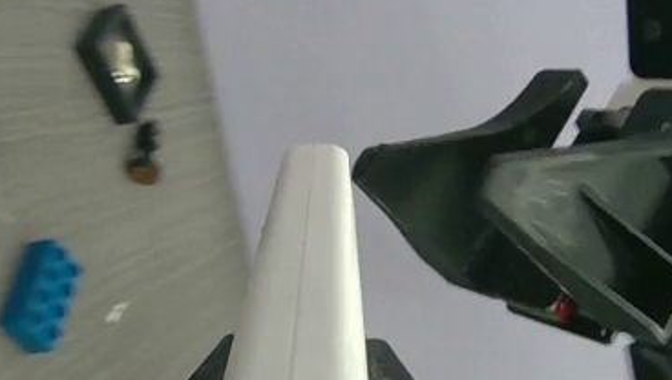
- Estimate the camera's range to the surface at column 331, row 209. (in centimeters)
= 14.4
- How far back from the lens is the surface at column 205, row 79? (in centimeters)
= 81.7
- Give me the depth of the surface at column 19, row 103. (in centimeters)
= 50.6
